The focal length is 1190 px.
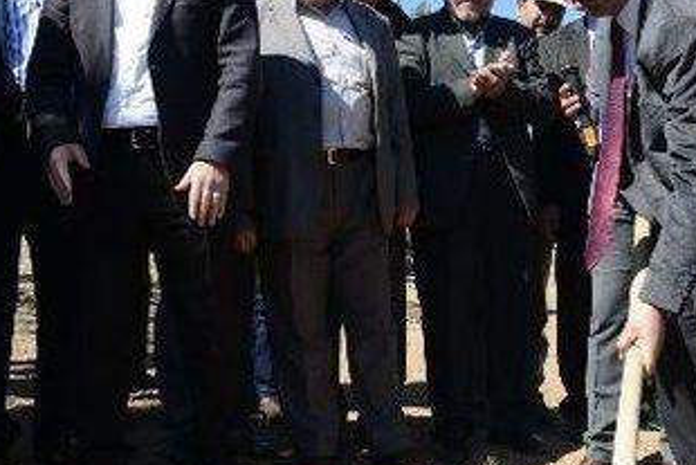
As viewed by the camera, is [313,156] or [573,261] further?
[573,261]

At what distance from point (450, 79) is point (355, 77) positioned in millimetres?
593

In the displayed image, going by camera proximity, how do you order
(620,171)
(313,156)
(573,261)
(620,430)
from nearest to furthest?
(620,430) < (620,171) < (313,156) < (573,261)

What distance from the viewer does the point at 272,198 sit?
14.0 ft

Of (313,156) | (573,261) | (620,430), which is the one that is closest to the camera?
(620,430)

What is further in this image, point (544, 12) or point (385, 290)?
point (544, 12)

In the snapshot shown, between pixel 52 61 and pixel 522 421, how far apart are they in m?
2.30

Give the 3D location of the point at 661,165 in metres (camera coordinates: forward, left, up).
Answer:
(3.21, -0.86, 0.19)

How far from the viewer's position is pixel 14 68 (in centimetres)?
445

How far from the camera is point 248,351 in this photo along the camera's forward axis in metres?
4.34

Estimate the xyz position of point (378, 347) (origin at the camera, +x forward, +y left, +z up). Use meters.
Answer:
(4.42, -0.11, -0.43)

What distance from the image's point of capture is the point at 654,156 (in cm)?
324

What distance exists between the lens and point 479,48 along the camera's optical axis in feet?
16.0

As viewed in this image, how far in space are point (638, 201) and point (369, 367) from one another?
4.80 ft

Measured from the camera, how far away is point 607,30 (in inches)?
134

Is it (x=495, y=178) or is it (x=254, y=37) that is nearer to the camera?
(x=254, y=37)

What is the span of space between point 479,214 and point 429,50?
696 millimetres

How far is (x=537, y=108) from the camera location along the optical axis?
4.75 m

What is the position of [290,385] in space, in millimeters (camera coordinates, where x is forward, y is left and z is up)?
(4402, 209, -564)

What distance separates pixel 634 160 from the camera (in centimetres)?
340

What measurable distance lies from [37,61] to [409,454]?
191cm

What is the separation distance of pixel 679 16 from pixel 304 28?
175 cm

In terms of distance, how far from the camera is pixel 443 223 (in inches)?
186
